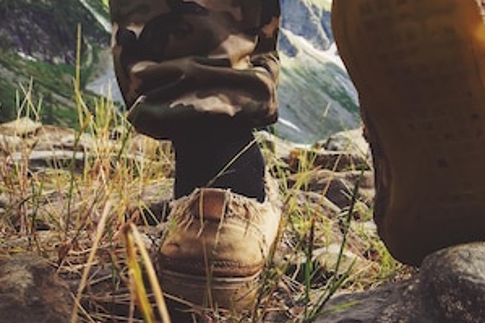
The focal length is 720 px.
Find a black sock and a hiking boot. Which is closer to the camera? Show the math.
Black sock: at (219, 161), depth ≈ 66.9 cm
Hiking boot: at (440, 85), depth ≈ 58.3 cm
Depths: 58.3 < 66.9
Closer: hiking boot
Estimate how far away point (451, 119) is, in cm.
58.9
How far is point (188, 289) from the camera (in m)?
0.623
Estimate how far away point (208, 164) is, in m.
0.666
